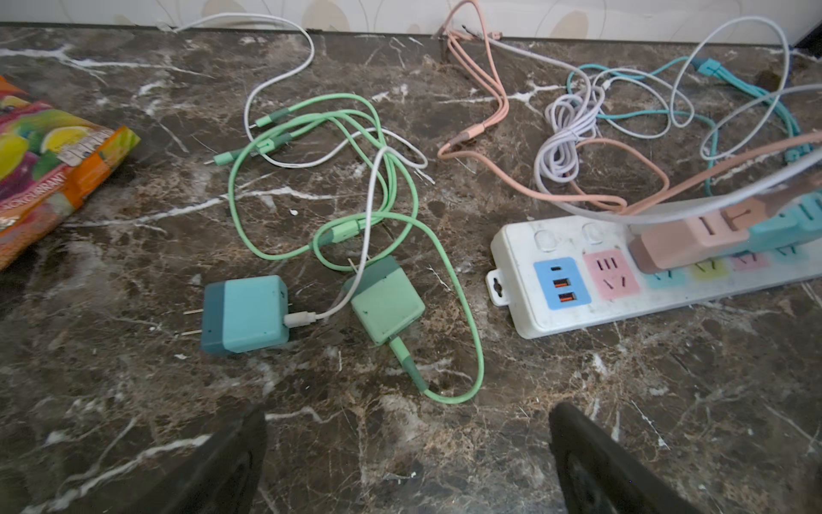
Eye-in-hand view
In the camera's view, should the gripper head right or left to get from the green adapter near (386, 302) to the long power strip near (566, 279)? right
If the camera pans left, does the long power strip near (566, 279) leave the frame earlier or later than whatever is at the centre right now? earlier
